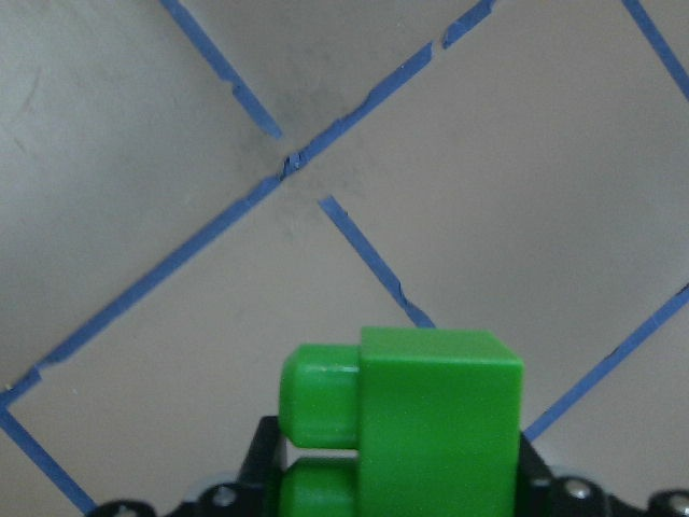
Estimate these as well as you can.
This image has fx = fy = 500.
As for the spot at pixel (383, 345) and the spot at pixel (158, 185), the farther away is the spot at pixel (158, 185).
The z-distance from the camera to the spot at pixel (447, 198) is 32.6 cm.
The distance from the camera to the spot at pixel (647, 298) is 34.5 cm.
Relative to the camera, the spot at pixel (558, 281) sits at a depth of 33.7 cm.
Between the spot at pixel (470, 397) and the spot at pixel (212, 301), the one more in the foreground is the spot at pixel (470, 397).
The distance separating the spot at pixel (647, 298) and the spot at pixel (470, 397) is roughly 29.4 cm.
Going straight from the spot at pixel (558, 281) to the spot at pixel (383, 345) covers 25.4 cm.
